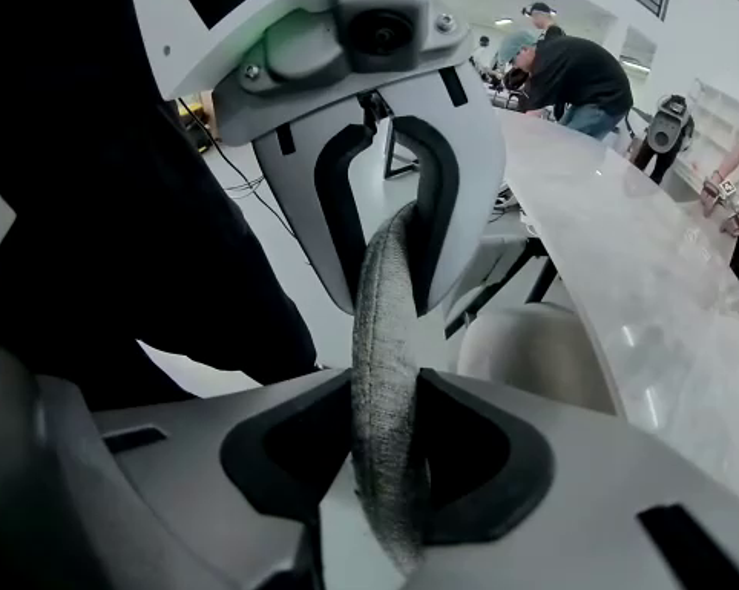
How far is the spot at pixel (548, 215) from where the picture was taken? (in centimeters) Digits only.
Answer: 23
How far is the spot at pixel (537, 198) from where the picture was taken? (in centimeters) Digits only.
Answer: 25
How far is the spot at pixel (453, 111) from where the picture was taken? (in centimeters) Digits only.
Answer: 8
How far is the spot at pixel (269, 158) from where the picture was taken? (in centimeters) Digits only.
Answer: 10
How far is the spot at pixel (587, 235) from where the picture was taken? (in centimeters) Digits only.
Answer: 21
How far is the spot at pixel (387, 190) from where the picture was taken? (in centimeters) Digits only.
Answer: 161
